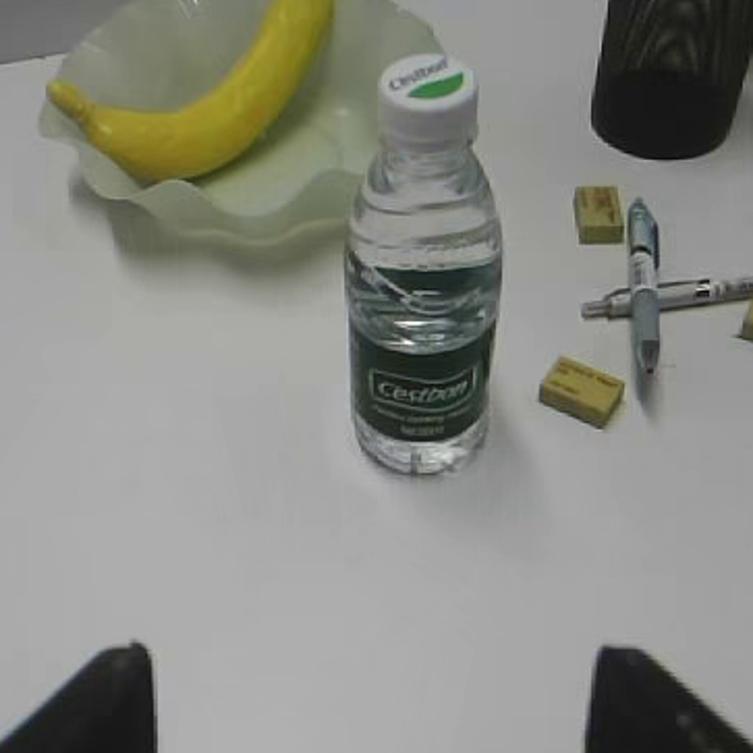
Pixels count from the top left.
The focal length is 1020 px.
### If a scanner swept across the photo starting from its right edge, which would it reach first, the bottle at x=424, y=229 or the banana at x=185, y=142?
the bottle

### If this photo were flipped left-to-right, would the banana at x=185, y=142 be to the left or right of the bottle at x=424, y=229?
right

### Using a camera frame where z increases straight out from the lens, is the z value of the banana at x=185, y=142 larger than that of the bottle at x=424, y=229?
yes

